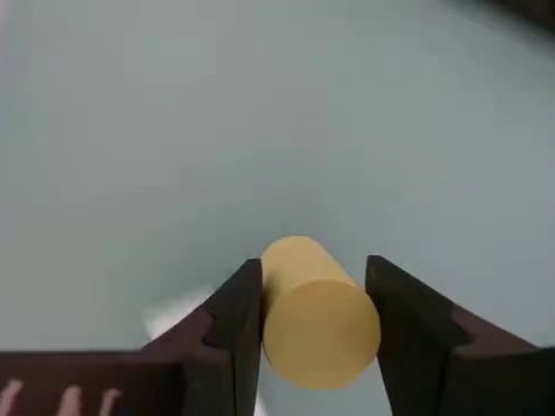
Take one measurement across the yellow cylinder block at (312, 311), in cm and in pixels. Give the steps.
Actual span ~ 2.5 cm
Edges: (266, 313), (376, 310)
Span in the image = sqrt((376 - 266)**2 + (313 - 310)**2) = 110 px
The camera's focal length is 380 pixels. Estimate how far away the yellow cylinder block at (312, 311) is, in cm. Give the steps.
Depth = focal length * actual span / span in the image = 380 * 2.5 / 110 = 8.6 cm
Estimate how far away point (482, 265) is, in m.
0.18
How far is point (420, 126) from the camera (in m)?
0.18
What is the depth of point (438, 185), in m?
0.18
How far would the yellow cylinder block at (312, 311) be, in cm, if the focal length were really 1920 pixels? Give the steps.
Depth = focal length * actual span / span in the image = 1920 * 2.5 / 110 = 43.6 cm
